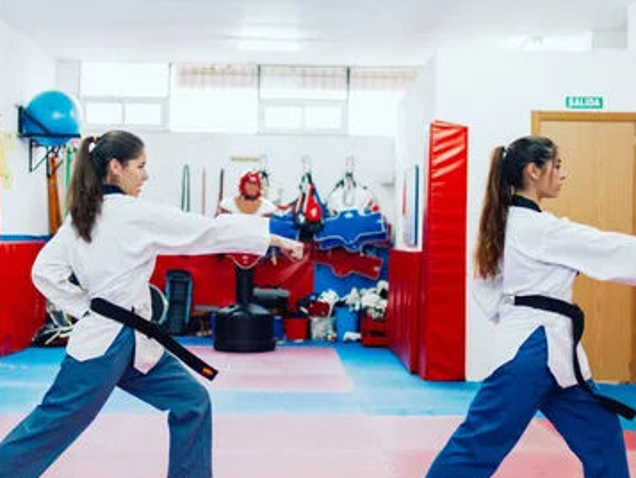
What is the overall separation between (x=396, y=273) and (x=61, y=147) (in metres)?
3.62

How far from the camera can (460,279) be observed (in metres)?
6.55

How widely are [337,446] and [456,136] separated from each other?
115 inches

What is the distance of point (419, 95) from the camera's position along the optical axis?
7.55 m

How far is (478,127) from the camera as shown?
665 centimetres

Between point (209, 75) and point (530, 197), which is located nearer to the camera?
point (530, 197)

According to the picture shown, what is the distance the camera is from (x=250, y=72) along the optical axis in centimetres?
1010

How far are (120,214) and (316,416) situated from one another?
2605mm

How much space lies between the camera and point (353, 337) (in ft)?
29.9

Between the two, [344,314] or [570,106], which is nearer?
[570,106]

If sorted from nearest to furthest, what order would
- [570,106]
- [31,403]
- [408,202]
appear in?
[31,403] → [570,106] → [408,202]

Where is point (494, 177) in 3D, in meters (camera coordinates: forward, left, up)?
(2.99, -0.59, 0.20)

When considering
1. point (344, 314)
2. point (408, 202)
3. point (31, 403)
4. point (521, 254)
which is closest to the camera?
point (521, 254)

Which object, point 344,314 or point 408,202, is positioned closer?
point 408,202

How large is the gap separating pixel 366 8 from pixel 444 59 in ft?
3.83

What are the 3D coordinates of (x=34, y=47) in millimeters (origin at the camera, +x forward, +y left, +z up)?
(8997, 2880, 1947)

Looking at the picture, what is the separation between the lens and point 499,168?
2985mm

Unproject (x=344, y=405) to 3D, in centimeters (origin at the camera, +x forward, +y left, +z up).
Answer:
(555, -17, -104)

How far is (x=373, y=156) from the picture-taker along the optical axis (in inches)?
391

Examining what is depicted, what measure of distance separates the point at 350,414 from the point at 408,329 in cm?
208

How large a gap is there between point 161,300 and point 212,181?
173cm

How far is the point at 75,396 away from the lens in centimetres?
284

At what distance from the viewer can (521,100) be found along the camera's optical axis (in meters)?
6.65
